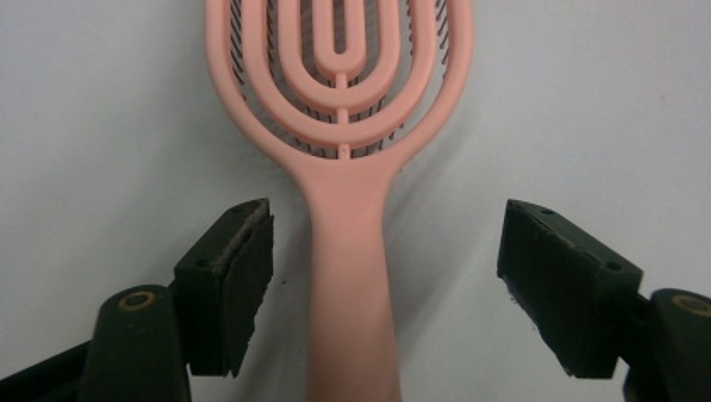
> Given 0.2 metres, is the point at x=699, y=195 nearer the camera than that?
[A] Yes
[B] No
A
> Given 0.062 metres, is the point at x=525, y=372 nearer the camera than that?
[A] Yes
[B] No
B
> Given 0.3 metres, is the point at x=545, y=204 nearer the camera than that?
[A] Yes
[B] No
A
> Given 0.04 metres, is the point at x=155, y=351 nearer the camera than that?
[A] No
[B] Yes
A
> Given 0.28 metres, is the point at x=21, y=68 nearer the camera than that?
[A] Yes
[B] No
A
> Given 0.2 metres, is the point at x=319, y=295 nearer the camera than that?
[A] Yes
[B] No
A
